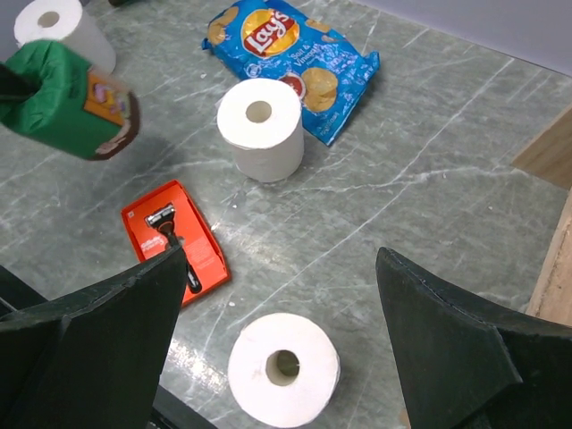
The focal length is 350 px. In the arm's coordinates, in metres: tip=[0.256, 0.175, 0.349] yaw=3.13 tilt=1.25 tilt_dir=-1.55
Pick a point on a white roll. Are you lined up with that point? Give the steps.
White roll: at (281, 398)
Spot straight below the gripper: (315, 319)
Offset right in the image ≈ -0.030 m
Offset up in the image ≈ -0.083 m
Image right, in the arm's axes = (cos(yaw), sin(yaw)) = (cos(3.13), sin(3.13)) = (-1.000, 0.012)
Image up, in the arm's axes = (-sin(yaw), cos(yaw)) = (-0.012, -1.000)
Move = offset right * image right + offset up * image up = -0.030 * (-1.000, 0.012) + (-0.083) * (-0.012, -1.000) = (0.031, 0.083) m
Target = tip + move = (0.256, 0.175) + (0.031, 0.083) = (0.287, 0.258) m
Distance to move = sqrt(0.031^2 + 0.083^2) = 0.089 m
Lined up (within 0.02 m)? 0.089 >= 0.02, so no
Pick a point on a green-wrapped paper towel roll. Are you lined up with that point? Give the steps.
Green-wrapped paper towel roll: at (82, 113)
Spot straight below the gripper: (315, 319)
Offset right in the image ≈ -0.252 m
Offset up in the image ≈ 0.210 m
Image right, in the arm's axes = (cos(yaw), sin(yaw)) = (cos(3.13), sin(3.13)) = (-1.000, 0.012)
Image up, in the arm's axes = (-sin(yaw), cos(yaw)) = (-0.012, -1.000)
Move = offset right * image right + offset up * image up = -0.252 * (-1.000, 0.012) + 0.210 * (-0.012, -1.000) = (0.249, -0.213) m
Target = tip + move = (0.256, 0.175) + (0.249, -0.213) = (0.505, -0.038) m
Distance to move = sqrt(0.249^2 + (-0.213)^2) = 0.328 m
Lined up (within 0.02 m)? 0.328 >= 0.02, so no
